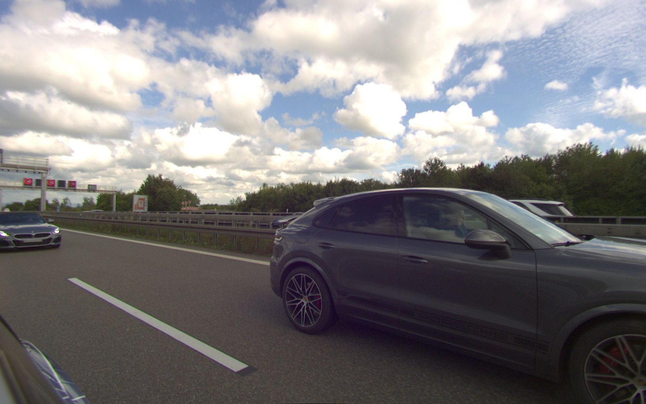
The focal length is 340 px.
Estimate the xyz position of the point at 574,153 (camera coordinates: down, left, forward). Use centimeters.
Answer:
(-921, -5117, 6700)

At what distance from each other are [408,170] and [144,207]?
56810 millimetres

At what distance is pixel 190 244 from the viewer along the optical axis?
14.2 metres

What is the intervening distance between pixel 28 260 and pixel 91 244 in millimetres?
4399

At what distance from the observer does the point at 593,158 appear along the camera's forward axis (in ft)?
198

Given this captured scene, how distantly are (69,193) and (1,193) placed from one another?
11.2 meters

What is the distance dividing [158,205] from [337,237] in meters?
79.2

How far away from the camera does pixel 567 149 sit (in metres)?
67.2

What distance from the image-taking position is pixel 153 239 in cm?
1603

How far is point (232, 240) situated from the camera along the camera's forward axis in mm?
14477

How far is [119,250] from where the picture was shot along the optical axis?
12.0 meters

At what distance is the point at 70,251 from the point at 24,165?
121 ft

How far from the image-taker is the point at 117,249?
12435 mm

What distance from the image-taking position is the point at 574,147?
68.3m

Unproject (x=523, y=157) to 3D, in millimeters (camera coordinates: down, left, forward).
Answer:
(-9466, -45613, 74624)

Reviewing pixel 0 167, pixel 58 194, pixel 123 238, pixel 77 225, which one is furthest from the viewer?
pixel 58 194

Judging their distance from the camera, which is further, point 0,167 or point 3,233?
point 0,167

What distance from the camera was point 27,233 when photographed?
44.9 ft

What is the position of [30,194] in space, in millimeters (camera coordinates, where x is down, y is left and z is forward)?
(-1361, 60270, 70292)

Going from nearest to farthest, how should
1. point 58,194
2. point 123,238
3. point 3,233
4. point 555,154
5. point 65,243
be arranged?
point 3,233
point 65,243
point 123,238
point 555,154
point 58,194

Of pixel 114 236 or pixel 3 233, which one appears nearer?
pixel 3 233

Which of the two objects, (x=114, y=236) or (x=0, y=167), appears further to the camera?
(x=0, y=167)

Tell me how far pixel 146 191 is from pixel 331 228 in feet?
273
